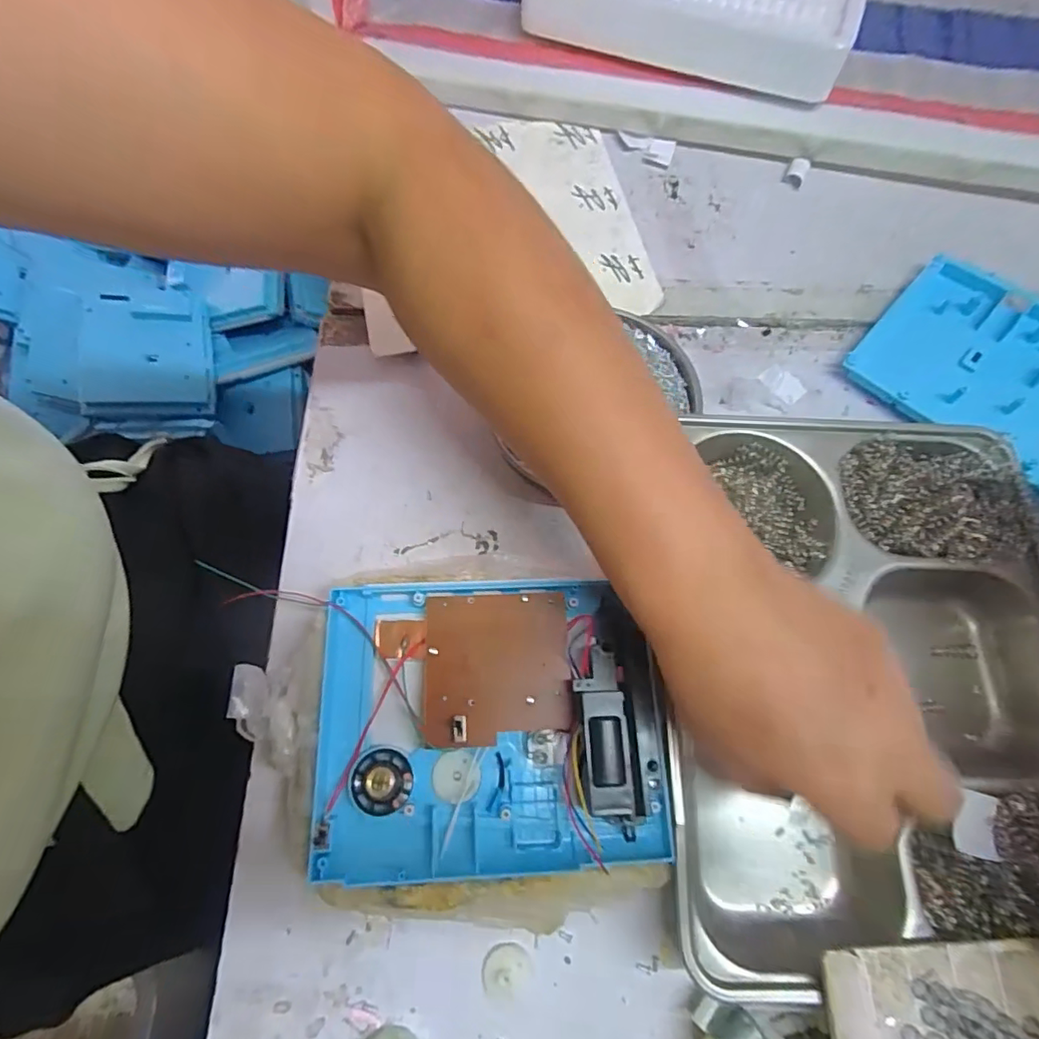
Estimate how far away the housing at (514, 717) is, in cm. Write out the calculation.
Endpoints: (316, 735), (665, 735)
Real size: about 16.4 cm
Size in the image = 665 - 316 = 349 px
Focal length: about 550 px
Distance from the camera = focal length * real size / size in the image = 550 * 16.4 / 349 = 25.8 cm
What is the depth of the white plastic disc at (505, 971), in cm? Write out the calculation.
Endpoints: (506, 941), (506, 1000)
Real size: about 2.8 cm
Size in the image = 1000 - 941 = 59 px
Distance from the camera = focal length * real size / size in the image = 550 * 2.8 / 59 = 26.1 cm
